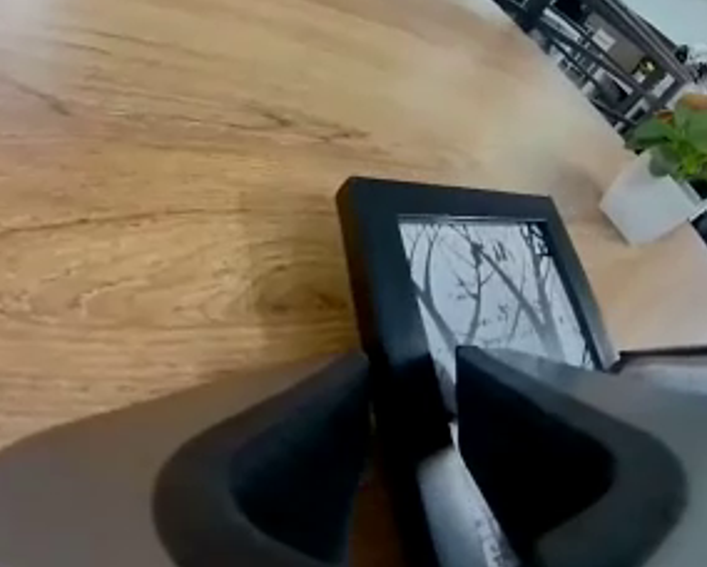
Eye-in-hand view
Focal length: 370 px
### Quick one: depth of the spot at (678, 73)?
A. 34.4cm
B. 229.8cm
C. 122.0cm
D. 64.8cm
C. 122.0cm

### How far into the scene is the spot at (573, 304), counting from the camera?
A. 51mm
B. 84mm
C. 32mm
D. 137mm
D. 137mm

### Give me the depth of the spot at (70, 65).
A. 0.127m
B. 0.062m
A. 0.127m

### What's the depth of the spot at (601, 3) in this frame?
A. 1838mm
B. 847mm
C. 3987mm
B. 847mm

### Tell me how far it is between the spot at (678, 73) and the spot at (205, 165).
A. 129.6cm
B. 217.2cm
B. 217.2cm

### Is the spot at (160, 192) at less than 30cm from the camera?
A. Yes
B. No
A. Yes

